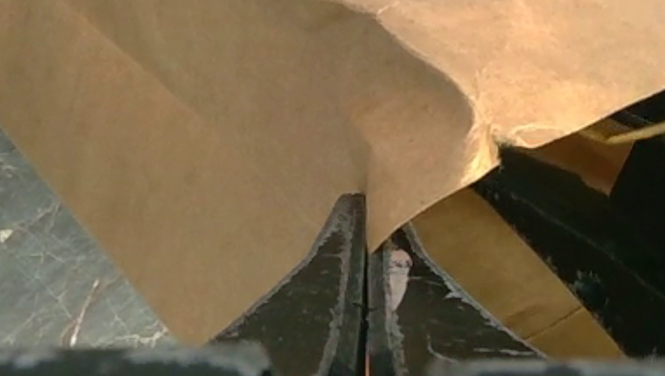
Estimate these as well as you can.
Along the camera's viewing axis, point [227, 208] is 17 cm out.
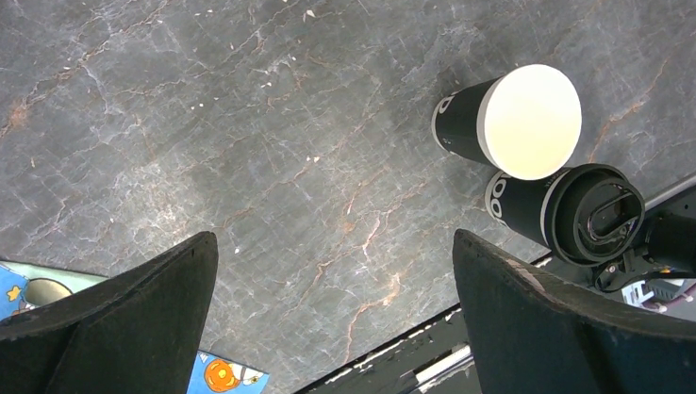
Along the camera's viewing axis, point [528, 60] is 43 cm out.
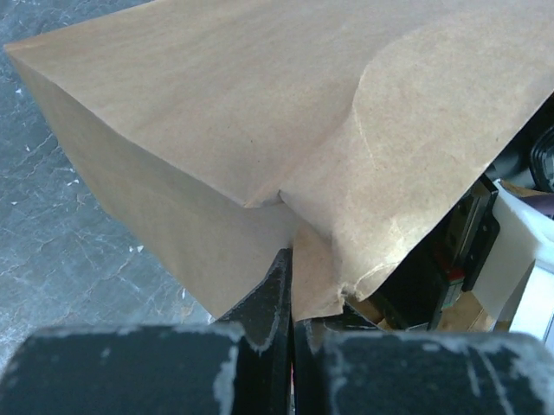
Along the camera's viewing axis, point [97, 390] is 3 cm out.
